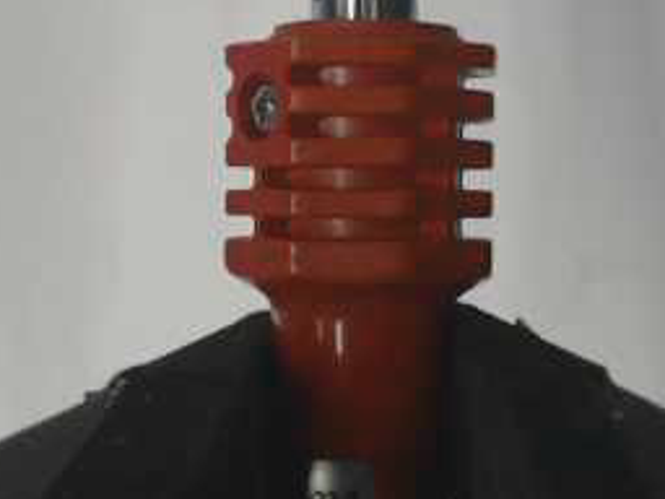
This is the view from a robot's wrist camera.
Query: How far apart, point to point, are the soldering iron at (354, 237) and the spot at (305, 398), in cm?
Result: They're about 1.5 cm apart.
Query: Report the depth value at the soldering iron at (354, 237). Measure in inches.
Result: Depth: 5.7 in.
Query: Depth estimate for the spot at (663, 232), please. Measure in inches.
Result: I'd estimate 9.3 in.
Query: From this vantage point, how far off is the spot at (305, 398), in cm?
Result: Depth: 14.8 cm.
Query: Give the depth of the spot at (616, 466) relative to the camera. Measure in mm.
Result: The spot at (616, 466) sits about 102 mm away.
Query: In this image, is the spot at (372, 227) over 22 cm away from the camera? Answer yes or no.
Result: No.
